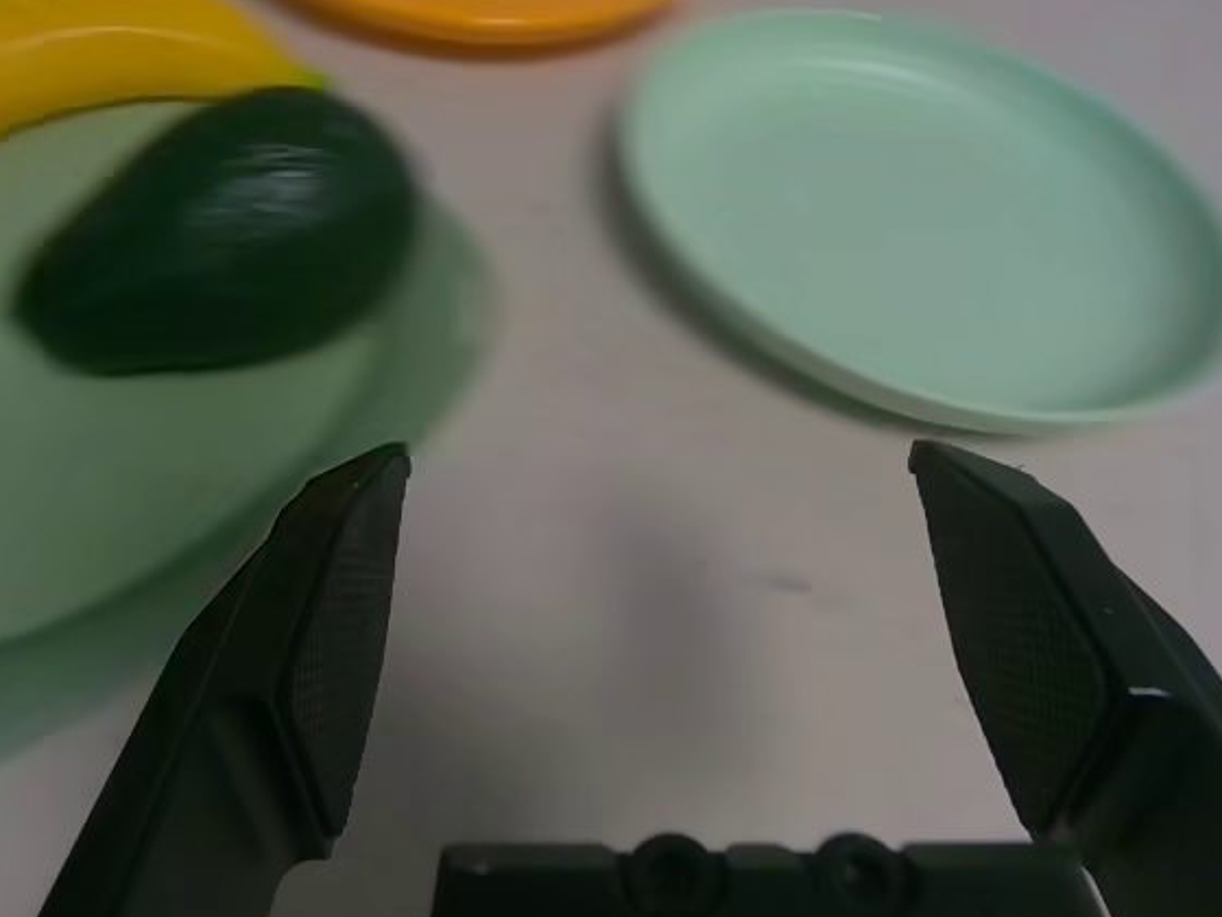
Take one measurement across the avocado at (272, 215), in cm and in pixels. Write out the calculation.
Actual span ≈ 9.2 cm
Endpoints: (90, 372), (376, 126)
Apparent span = sqrt((376 - 90)^2 + (372 - 126)^2) = 377 px
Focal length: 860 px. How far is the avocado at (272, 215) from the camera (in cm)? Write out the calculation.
Distance from the camera = focal length * actual span / apparent span = 860 * 9.2 / 377 = 21.0 cm
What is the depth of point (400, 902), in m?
0.15
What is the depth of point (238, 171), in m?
0.20
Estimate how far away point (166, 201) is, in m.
0.19
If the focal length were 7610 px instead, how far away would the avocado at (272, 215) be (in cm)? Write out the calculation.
Distance from the camera = focal length * actual span / apparent span = 7610 * 9.2 / 377 = 185.7 cm
